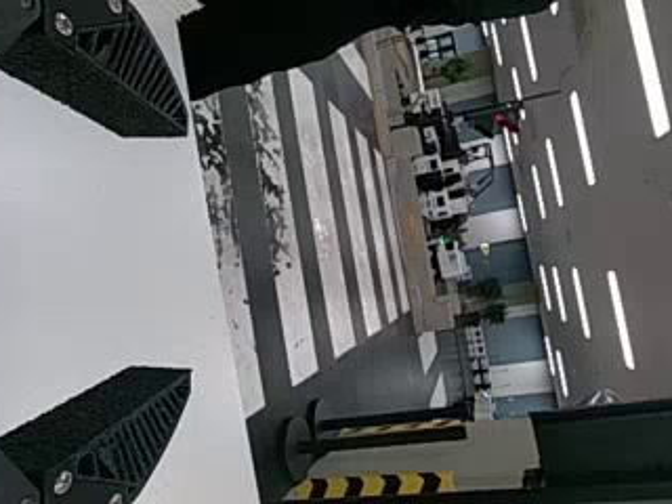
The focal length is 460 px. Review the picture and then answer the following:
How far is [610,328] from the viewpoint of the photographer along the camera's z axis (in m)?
6.313

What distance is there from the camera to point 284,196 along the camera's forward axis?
9.548ft

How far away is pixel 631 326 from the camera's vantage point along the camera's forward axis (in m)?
5.359

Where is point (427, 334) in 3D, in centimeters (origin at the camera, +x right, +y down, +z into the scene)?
(154.5, 139.9, 764.2)

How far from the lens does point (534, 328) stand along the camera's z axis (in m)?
13.752

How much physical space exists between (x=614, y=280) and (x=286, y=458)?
5.137 meters

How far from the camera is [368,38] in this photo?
664.5 cm

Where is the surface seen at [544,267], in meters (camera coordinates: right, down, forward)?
(5.436, 0.409, 11.610)

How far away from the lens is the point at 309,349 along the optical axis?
2.836 m

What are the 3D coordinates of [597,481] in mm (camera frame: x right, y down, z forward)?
(761, 670, 1287)

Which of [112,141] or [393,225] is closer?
[112,141]

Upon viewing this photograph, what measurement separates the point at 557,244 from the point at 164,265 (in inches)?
390.62

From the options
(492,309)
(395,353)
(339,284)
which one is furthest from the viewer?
(492,309)

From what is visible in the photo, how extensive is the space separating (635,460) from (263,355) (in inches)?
62.69

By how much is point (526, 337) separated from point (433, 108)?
823.6 cm

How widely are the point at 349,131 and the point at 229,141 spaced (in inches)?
108.93

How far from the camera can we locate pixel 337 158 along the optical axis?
13.880 ft

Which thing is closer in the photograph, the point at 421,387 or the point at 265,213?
the point at 265,213

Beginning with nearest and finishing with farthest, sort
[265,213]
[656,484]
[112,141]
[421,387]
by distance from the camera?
[112,141]
[656,484]
[265,213]
[421,387]

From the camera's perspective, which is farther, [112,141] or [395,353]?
[395,353]

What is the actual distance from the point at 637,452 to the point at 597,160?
514.0cm

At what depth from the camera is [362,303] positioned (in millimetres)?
4131

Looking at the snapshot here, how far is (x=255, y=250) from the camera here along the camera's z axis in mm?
2408
